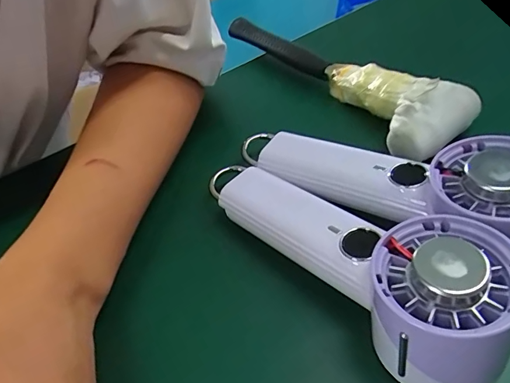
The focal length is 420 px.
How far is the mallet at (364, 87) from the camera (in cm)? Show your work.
Edge pixels: (228, 33), (481, 110)
Actual span ≈ 21.8 cm
Apparent span = √((481 − 228)² + (110 − 33)²) = 264 px
Distance from the camera = focal length × actual span ÷ apparent span = 420 × 21.8 ÷ 264 = 34.7 cm
